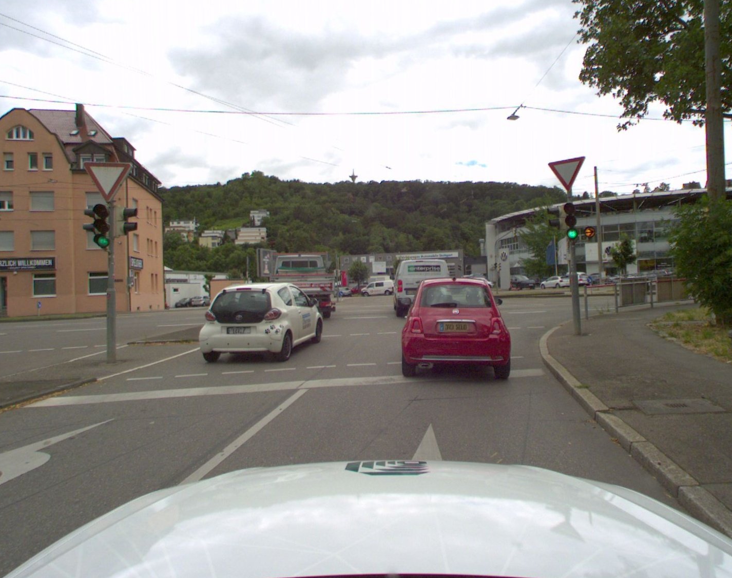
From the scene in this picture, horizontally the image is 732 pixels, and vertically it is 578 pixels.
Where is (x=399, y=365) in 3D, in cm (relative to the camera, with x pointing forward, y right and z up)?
(841, 57, -127)

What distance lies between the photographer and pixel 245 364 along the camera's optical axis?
9.09 metres

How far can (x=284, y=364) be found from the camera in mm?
8777

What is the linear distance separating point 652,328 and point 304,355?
7.40 m

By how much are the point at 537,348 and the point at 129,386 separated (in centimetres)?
748

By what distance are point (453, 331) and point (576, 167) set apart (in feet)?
20.7

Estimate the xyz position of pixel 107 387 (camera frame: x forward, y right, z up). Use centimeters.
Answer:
(742, -376, -141)

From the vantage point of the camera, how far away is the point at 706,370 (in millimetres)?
6536

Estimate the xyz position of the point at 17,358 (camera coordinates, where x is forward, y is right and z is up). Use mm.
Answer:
(10611, -7229, -1414)

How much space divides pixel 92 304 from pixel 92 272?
2.67 m

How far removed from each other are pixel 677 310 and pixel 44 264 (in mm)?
43772

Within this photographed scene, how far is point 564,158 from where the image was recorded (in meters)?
11.1

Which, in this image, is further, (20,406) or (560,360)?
(560,360)

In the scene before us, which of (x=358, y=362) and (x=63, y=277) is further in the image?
(x=63, y=277)

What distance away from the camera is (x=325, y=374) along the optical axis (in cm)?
777

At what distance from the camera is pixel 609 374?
6.59 metres

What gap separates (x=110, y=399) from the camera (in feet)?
22.0

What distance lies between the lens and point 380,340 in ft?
38.2

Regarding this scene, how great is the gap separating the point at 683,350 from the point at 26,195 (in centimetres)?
4677

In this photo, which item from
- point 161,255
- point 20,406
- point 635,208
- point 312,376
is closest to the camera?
point 20,406

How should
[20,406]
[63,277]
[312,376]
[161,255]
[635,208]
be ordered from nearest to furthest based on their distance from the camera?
[20,406], [312,376], [63,277], [161,255], [635,208]

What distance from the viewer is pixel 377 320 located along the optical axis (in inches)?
633

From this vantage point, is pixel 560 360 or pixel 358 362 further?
pixel 358 362
